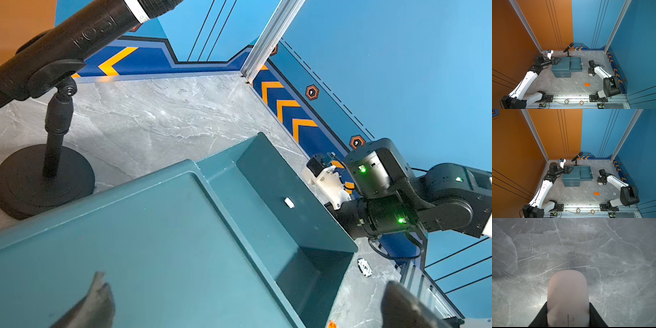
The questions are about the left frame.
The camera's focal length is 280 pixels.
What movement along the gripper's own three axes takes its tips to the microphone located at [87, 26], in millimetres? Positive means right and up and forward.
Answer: [-142, 63, 193]
